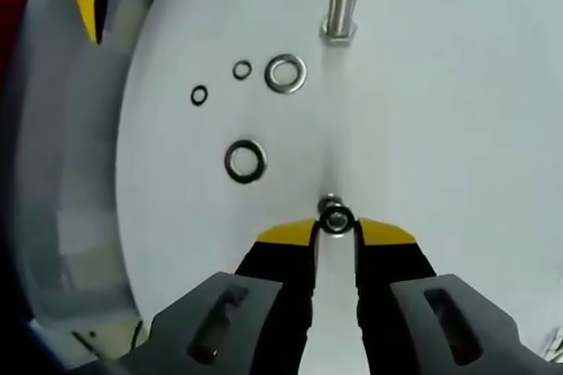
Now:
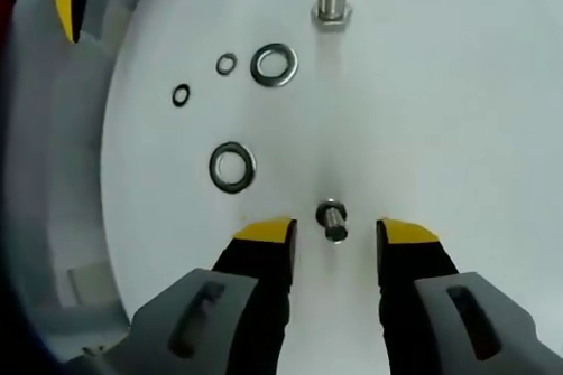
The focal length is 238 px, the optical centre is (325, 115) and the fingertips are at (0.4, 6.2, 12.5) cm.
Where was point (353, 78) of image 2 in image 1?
[355, 90]
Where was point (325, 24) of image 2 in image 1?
[332, 40]
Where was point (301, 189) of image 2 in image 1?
[306, 184]
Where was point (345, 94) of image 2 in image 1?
[347, 103]
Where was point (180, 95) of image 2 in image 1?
[199, 95]
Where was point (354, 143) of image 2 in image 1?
[354, 147]
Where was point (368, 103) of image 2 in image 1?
[366, 112]
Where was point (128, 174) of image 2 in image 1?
[144, 164]
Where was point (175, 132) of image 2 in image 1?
[192, 129]
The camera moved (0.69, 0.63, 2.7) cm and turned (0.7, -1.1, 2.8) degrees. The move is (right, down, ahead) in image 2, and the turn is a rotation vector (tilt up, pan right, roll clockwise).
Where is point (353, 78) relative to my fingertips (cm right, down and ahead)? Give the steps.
Same point in image 1: (355, 90)
Lens distortion: small
With the camera's turn undone = (355, 90) rotated by (-0.7, 1.1, -2.8) degrees = (358, 91)
Parallax in y = 91 − 78 = 13 px
Pixels from centre = 91 − 115 = -24 px
Depth = (focal length × move down − pixels from centre × move ahead) ÷ parallax = (238 × 0.63 − (-24) × 2.7) ÷ 13 = (149.94 − (-64.8)) ÷ 13 = 214.74 ÷ 13 = 16.5 cm
Right of the camera = (x − centre x) × depth ÷ focal length = (353 − 325) × 16.5 ÷ 238 = 1.9 cm
Down from the camera = (y − centre y) × depth ÷ focal length = (78 − 115) × 16.5 ÷ 238 = -2.6 cm
From the fingertips = (right, down, depth) − fingertips = (1.9, -2.6, 16.5) − (0.4, 6.2, 12.5) = (1.5, -8.8, 4.0) cm
Between the fingers? no
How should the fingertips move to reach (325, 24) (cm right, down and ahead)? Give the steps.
Same point in image 1: (332, 40)
Lens distortion: too large to triangulate
Depth by eye ≈ 17.4 cm
Right of the camera ≈ 0.0 cm
Down from the camera ≈ -7.0 cm
From the fingertips = (right, down, depth) − fingertips = (0.0, -7.0, 17.4) − (0.4, 6.2, 12.5) = (-0.4, -13.2, 4.9) cm
Between the fingers? no
